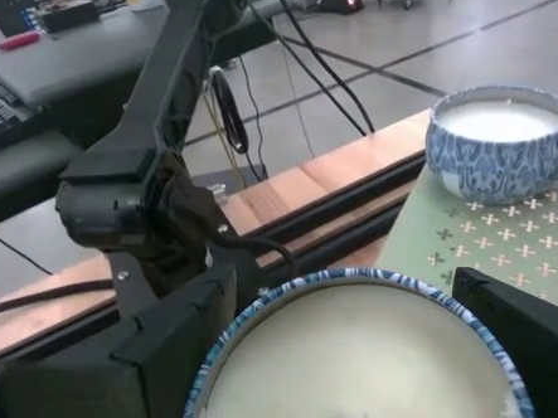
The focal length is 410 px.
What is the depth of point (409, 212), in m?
0.191
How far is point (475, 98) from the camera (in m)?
0.202
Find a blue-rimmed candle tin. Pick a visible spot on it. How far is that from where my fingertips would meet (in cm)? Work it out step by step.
Where the fingertips would meet: at (347, 282), depth ~ 10.9 cm
Blue-rimmed candle tin: at (358, 361), depth ~ 7.6 cm
Forward = object depth - fingertip depth = 7.6 - 10.9 = -3.3 cm
Right of the fingertips ~ -0.1 cm
Down from the fingertips ~ 0.9 cm
Total distance = sqrt(forward**2 + right**2 + down**2) = sqrt((-3.3)**2 + (-0.1)**2 + 0.9**2) = 3.4 cm
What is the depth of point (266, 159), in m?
2.265
